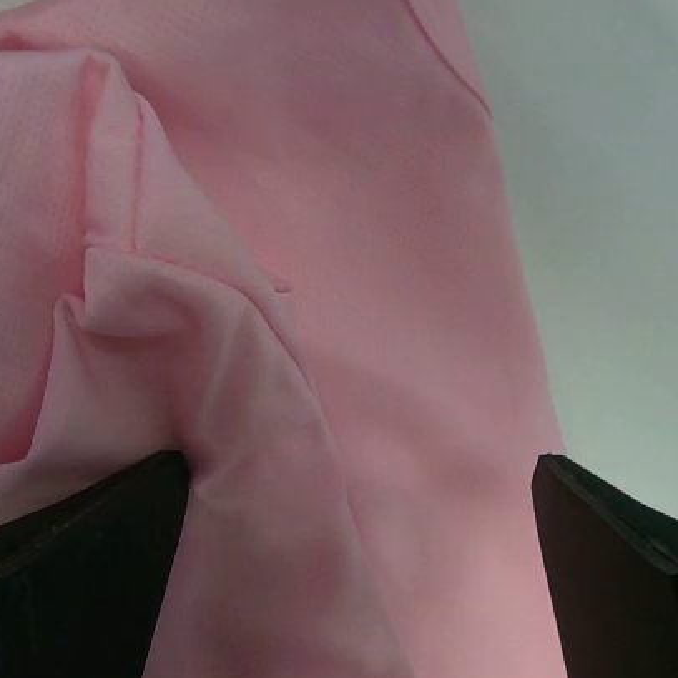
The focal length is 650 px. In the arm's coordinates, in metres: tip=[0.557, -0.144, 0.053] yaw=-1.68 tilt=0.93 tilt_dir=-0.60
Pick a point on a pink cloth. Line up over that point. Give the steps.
Pink cloth: at (190, 216)
Going straight down, the gripper lands at: (335, 458)
Error right in the image ≈ -0.033 m
Error up in the image ≈ 0.055 m
Image right, in the arm's axes = (cos(yaw), sin(yaw)) = (cos(-1.68), sin(-1.68)) = (-0.109, -0.994)
Image up, in the arm's axes = (-sin(yaw), cos(yaw)) = (0.994, -0.109)
Move = error right × image right + error up × image up = -0.033 × (-0.109, -0.994) + 0.055 × (0.994, -0.109) = (0.058, 0.027) m
Goal = tip + move = (0.557, -0.144) + (0.058, 0.027) = (0.615, -0.117) m
Distance to move = √(0.058² + 0.027²) = 0.064 m
Lined up already (within 0.02 m)? 0.064 ≥ 0.02, so no
